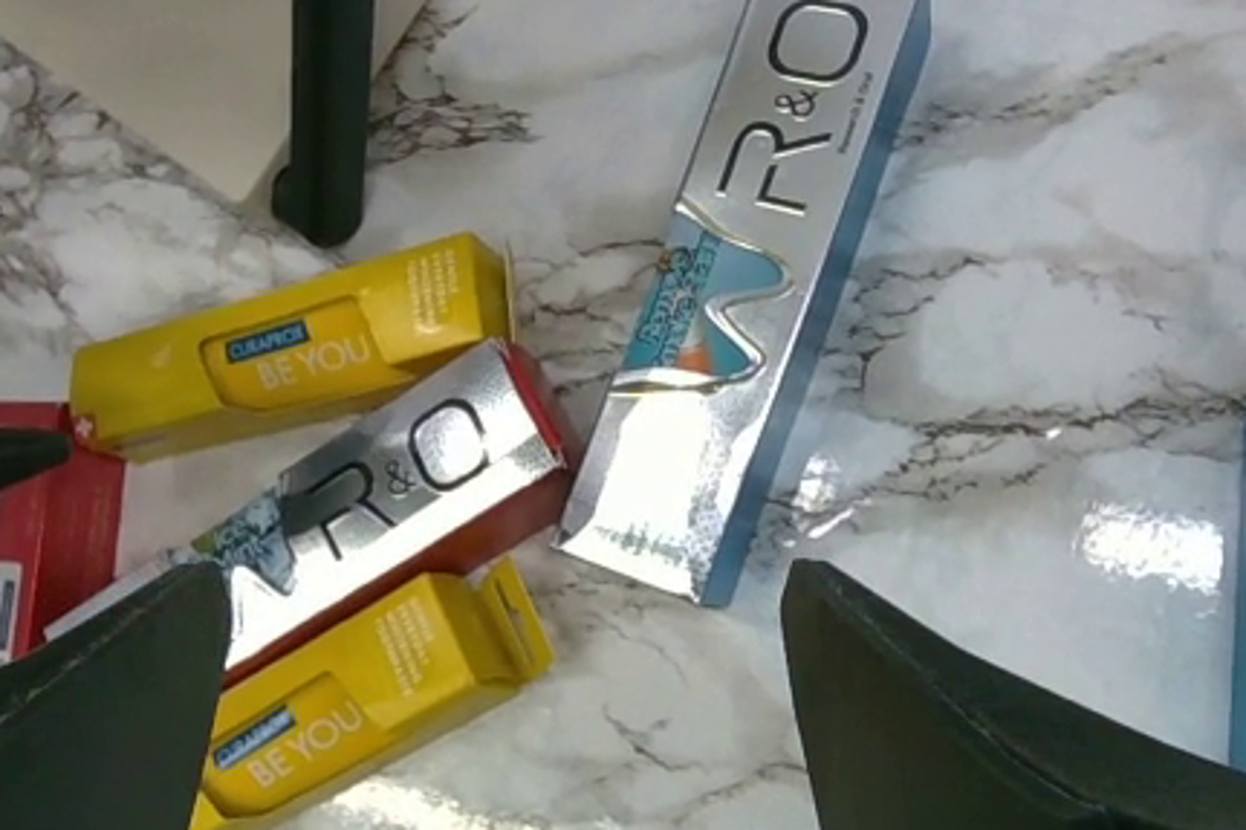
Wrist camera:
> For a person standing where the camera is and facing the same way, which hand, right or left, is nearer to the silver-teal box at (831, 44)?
right
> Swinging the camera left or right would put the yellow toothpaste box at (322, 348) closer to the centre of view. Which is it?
left
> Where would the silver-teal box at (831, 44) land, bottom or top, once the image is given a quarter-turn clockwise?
bottom
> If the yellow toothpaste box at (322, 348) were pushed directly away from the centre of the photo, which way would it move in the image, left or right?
left
